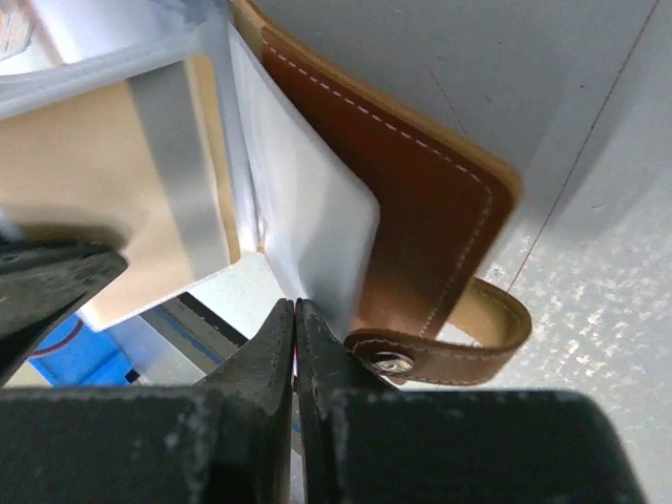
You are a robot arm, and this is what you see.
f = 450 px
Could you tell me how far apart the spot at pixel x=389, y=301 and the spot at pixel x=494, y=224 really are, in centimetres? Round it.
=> I'd say 4 centimetres.
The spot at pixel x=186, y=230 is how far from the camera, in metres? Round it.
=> I'd say 0.13 metres.
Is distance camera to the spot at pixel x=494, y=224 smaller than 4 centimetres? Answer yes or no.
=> No
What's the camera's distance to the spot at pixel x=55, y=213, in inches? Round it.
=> Depth: 4 inches.
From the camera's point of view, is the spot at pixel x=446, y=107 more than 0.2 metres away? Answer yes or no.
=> No
